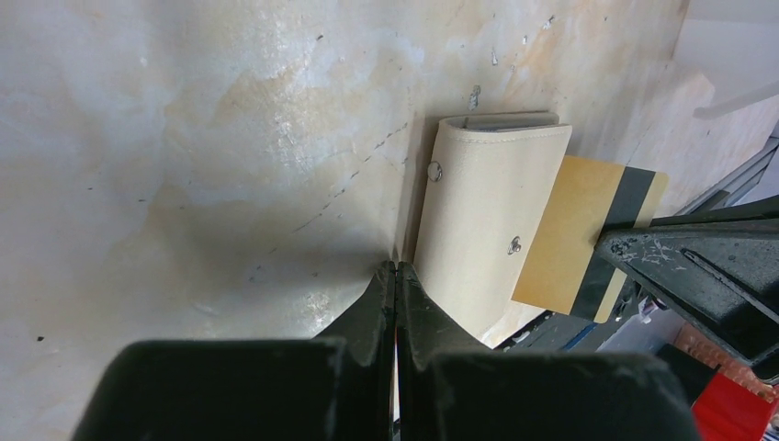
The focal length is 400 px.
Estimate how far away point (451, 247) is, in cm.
14.4
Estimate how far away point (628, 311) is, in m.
0.401
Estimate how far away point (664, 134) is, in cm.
27.9
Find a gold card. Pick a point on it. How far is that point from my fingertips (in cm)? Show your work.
Where the fingertips would meet: pixel (396, 272), depth ≈ 14.9 cm
Gold card: pixel (575, 234), depth ≈ 19.3 cm
Ahead = object depth - fingertip depth = 19.3 - 14.9 = 4.4 cm
Right of the fingertips ≈ 8.7 cm
Down from the fingertips ≈ -1.2 cm
Distance = √(ahead² + right² + down²) = √(4.4² + 8.7² + (-1.2)²) = 9.8 cm
